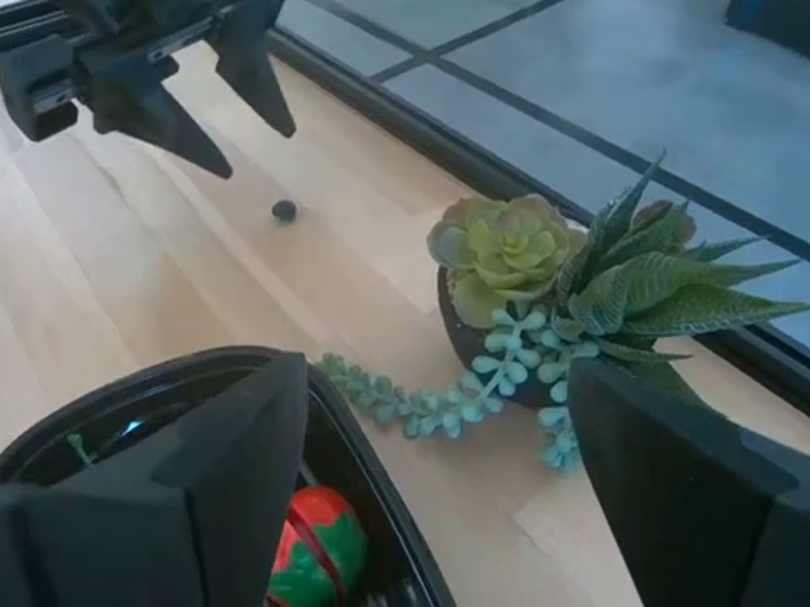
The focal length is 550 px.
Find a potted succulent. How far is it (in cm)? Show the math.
Pixel: (562, 294)
Opposite edges: (412, 437), (688, 212)
Apparent span = sqrt((688 - 412)^2 + (437 - 212)^2) = 356 px
Real span: about 15.1 cm
Distance = focal length * real span / apparent span = 550 * 15.1 / 356 = 23.3 cm
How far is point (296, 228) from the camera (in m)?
0.36
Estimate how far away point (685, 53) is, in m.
2.12
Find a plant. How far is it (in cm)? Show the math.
Pixel: (498, 241)
Opposite edges: (450, 278), (559, 214)
Apparent span = sqrt((559 - 450)^2 + (278 - 214)^2) = 126 px
Real span: about 5.9 cm
Distance = focal length * real span / apparent span = 550 * 5.9 / 126 = 25.8 cm
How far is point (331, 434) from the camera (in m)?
0.23
